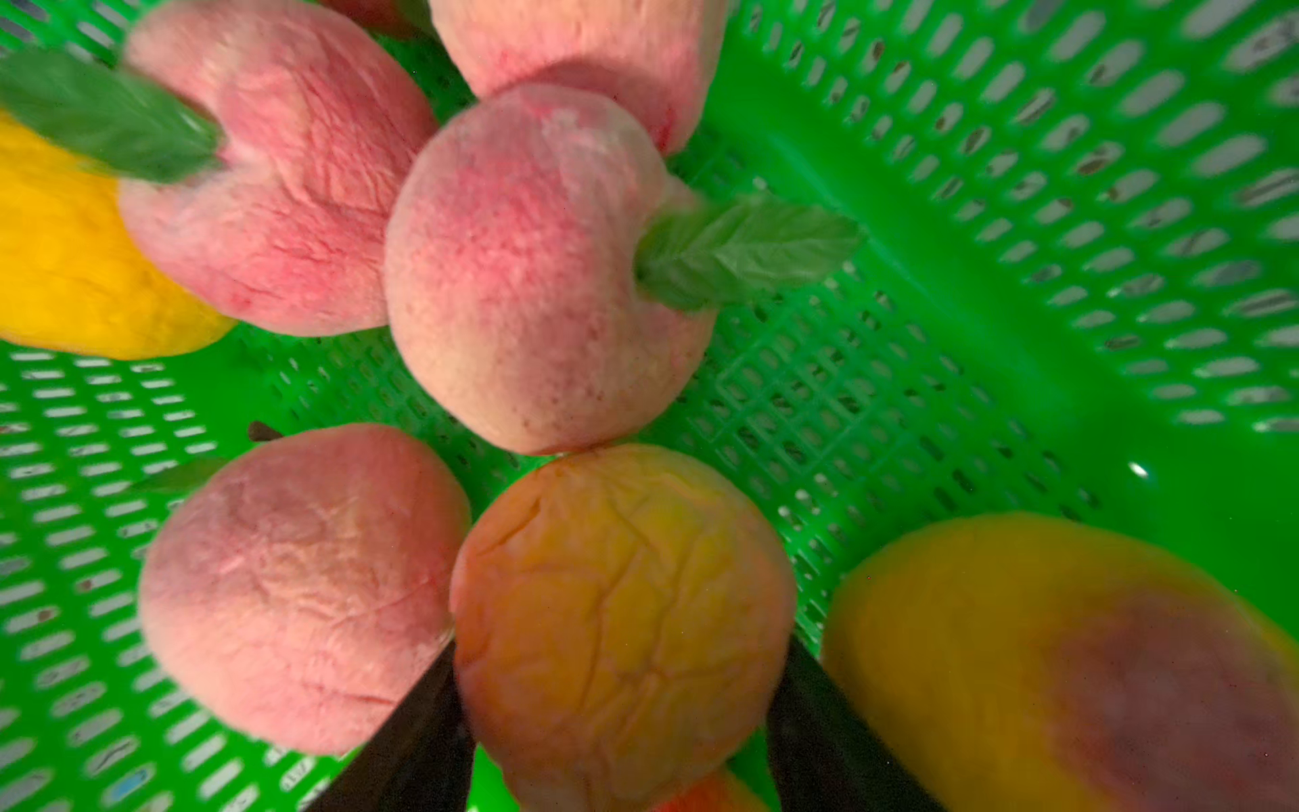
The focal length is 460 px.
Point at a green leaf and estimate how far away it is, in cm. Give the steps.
Pixel: (733, 252)
Edge pixels: (636, 272), (860, 227)
Size in pixels = sqrt((860 - 636)**2 + (272 - 227)**2) = 228 px
Real size ~ 3.3 cm
Distance = focal length * real size / size in pixels = 460 * 3.3 / 228 = 6.7 cm
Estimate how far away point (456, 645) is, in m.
0.071
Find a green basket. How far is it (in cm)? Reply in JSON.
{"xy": [1049, 348], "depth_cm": 11.6}
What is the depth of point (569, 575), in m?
0.066
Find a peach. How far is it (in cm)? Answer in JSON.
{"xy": [295, 616], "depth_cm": 9.3}
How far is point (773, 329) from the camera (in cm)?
13.3
